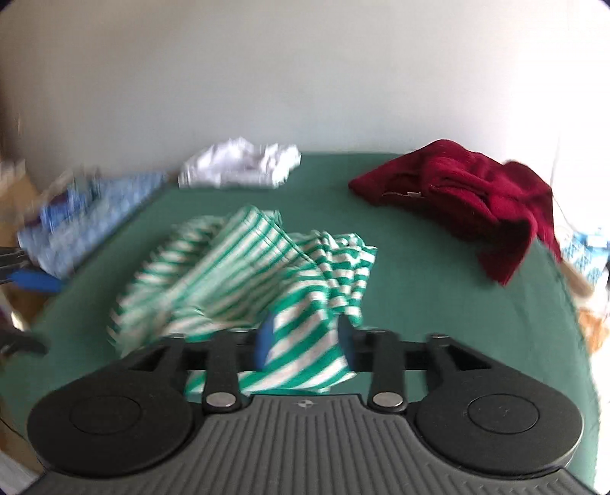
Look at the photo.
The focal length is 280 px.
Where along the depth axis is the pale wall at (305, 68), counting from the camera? 528 millimeters
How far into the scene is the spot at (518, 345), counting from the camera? 226 millimeters
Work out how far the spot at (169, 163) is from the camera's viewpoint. 786 millimeters
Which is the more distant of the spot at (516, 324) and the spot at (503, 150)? the spot at (503, 150)
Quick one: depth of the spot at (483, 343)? 230 millimeters
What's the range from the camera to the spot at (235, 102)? 617 millimeters
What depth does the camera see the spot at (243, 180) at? 541 millimeters
